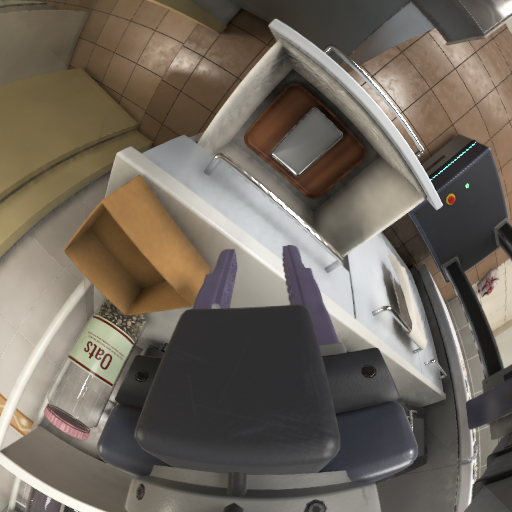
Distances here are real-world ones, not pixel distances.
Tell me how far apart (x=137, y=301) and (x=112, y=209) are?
0.18 metres

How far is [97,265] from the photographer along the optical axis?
251 millimetres

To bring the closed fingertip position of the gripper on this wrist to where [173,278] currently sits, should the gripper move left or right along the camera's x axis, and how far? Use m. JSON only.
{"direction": "left", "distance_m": 0.079}

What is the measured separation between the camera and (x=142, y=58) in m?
0.67

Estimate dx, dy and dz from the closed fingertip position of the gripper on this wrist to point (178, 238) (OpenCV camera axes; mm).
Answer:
(-81, -18, 43)

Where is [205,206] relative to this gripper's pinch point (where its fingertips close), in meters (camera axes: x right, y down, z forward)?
(-0.053, -0.050, 0.043)

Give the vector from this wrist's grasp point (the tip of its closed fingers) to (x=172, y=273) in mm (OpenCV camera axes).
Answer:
(-80, 15, 25)

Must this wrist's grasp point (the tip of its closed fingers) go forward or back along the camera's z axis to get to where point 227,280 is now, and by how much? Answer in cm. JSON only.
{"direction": "back", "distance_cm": 4.1}

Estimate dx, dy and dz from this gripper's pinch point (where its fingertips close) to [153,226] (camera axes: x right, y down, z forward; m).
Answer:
(-0.097, -0.028, 0.018)

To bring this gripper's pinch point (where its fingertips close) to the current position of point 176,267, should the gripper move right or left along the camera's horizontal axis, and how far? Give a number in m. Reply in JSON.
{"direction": "left", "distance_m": 0.078}

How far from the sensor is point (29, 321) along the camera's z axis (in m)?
0.35

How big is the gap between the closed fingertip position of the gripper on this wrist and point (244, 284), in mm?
91

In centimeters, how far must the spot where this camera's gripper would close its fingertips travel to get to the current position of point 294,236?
15.5

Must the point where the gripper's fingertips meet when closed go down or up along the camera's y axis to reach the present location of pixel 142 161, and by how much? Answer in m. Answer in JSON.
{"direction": "up", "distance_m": 0.096}

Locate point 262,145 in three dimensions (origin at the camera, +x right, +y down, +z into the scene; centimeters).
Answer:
(1.7, -28.4, 51.8)

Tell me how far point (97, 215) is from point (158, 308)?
0.414 feet

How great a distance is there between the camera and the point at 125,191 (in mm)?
164

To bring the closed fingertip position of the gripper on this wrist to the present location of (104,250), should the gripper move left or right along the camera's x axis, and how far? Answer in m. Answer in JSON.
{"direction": "left", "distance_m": 0.221}

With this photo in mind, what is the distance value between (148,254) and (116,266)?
154mm

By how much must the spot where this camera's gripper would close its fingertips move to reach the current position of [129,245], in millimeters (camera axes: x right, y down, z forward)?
(-164, -14, 80)
